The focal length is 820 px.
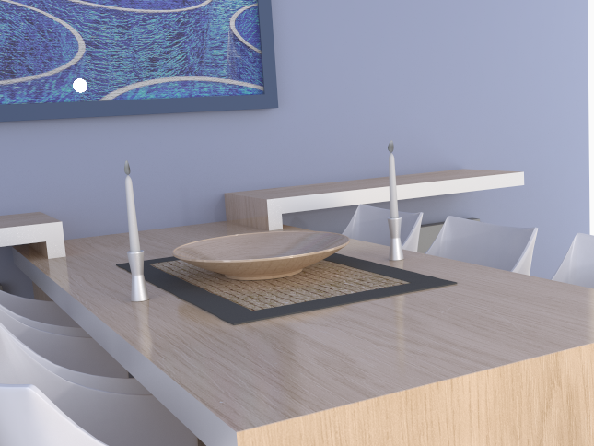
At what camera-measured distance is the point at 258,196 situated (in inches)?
131

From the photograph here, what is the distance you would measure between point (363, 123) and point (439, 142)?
17.8 inches

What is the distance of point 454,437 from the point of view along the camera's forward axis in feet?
4.28

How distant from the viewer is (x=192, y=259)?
6.96 feet

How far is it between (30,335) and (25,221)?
0.87m

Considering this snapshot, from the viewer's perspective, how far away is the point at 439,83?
13.2 feet

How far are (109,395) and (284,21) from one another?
92.9 inches

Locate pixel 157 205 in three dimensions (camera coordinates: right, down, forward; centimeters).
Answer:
(-58, -7, 347)

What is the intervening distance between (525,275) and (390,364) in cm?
77

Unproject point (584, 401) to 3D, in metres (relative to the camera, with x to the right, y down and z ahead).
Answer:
(0.51, 0.32, 1.43)

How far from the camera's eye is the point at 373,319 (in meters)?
1.70

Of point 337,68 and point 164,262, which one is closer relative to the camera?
point 164,262

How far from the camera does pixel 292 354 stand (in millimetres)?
1491

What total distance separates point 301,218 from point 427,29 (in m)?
1.13

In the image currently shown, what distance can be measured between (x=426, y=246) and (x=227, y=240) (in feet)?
5.66

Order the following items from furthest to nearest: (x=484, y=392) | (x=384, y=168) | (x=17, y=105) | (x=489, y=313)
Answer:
1. (x=384, y=168)
2. (x=17, y=105)
3. (x=489, y=313)
4. (x=484, y=392)

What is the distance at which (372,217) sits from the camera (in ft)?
10.5

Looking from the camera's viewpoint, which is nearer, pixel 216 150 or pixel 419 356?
pixel 419 356

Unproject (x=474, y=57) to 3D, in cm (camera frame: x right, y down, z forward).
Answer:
(90, -84, 411)

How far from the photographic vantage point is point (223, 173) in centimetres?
358

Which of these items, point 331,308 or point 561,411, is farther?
point 331,308

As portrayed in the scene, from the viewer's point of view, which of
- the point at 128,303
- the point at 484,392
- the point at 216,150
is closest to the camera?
the point at 484,392

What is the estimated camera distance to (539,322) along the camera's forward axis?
1.58 meters
